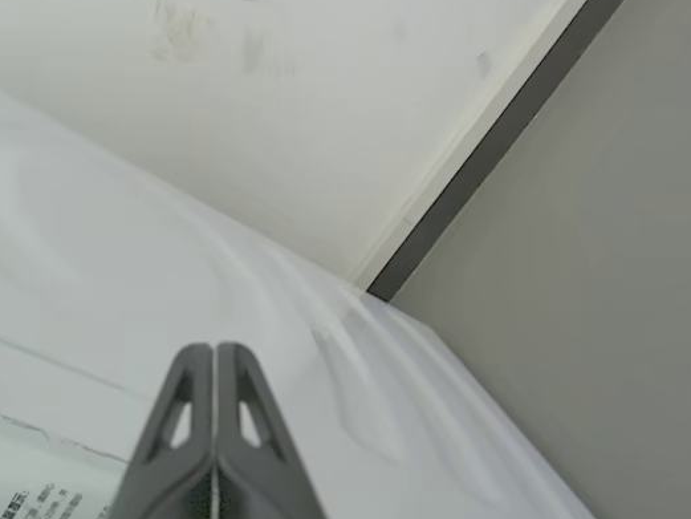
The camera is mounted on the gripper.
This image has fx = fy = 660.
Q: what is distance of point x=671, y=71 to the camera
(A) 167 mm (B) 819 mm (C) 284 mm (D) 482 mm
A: B
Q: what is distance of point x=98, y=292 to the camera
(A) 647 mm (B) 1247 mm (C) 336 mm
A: C
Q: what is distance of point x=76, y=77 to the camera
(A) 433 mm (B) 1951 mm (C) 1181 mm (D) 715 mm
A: D
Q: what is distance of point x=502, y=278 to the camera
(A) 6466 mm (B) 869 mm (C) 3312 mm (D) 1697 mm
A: B
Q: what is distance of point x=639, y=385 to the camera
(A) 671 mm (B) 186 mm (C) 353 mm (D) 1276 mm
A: A
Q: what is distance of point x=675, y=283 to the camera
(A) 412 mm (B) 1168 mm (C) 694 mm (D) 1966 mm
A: C
